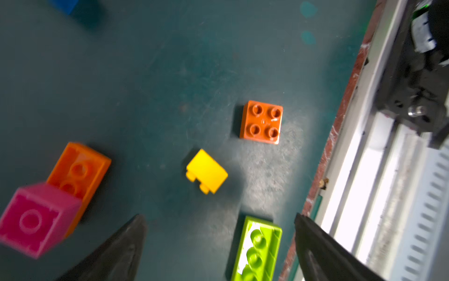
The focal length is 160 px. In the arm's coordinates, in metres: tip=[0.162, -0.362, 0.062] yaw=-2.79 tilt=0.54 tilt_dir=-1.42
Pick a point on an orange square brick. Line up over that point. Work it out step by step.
Orange square brick: at (262, 115)
Where the gripper would land: (216, 198)
Gap right in the picture ≈ 0.039 m
Gap up in the picture ≈ 0.069 m
Picture right, in the arm's axes = (cos(yaw), sin(yaw)) = (cos(-2.79), sin(-2.79)) = (-0.939, -0.344)
Picture up, in the arm's axes = (-sin(yaw), cos(yaw)) = (0.344, -0.939)
Move = gap right · picture right + gap up · picture up = 0.039 · (-0.939, -0.344) + 0.069 · (0.344, -0.939) = (-0.013, -0.078) m
Target = tip + move = (0.162, -0.362) + (-0.013, -0.078) = (0.149, -0.440) m
Length of the move = √((-0.013)² + (-0.078)²) = 0.079 m
Lined up before moving (within 0.02 m)? 0.079 ≥ 0.02, so no
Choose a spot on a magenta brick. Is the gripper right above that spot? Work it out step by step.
Magenta brick: at (41, 211)
Where the gripper would land: (216, 198)
Gap right in the picture ≈ -0.120 m
Gap up in the picture ≈ 0.005 m (as if seen from straight overhead; perspective puts the point's pixel below the landing spot)
Picture right, in the arm's axes = (cos(yaw), sin(yaw)) = (cos(-2.79), sin(-2.79)) = (-0.939, -0.344)
Picture up, in the arm's axes = (-sin(yaw), cos(yaw)) = (0.344, -0.939)
Move = gap right · picture right + gap up · picture up = -0.120 · (-0.939, -0.344) + 0.005 · (0.344, -0.939) = (0.114, 0.037) m
Target = tip + move = (0.162, -0.362) + (0.114, 0.037) = (0.276, -0.325) m
Length of the move = √(0.114² + 0.037²) = 0.120 m
Lined up (within 0.02 m)? 0.120 ≥ 0.02, so no
